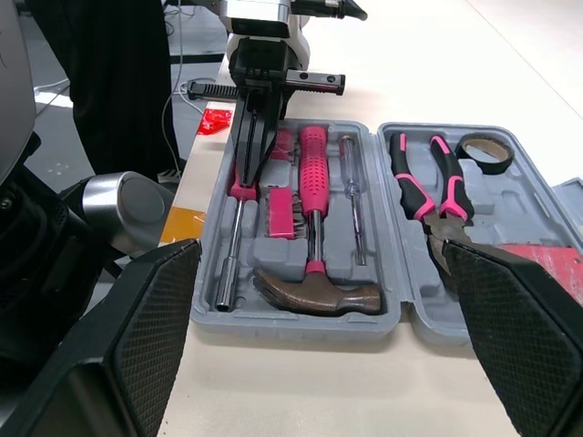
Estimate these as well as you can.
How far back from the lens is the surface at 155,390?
Roughly 2.7 in.
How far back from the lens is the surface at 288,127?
Roughly 12.2 in.
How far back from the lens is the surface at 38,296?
Roughly 10.4 in.
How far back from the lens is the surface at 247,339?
Roughly 7.7 in.
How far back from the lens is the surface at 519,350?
Roughly 2.7 in.
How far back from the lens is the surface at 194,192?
Roughly 11.0 in.
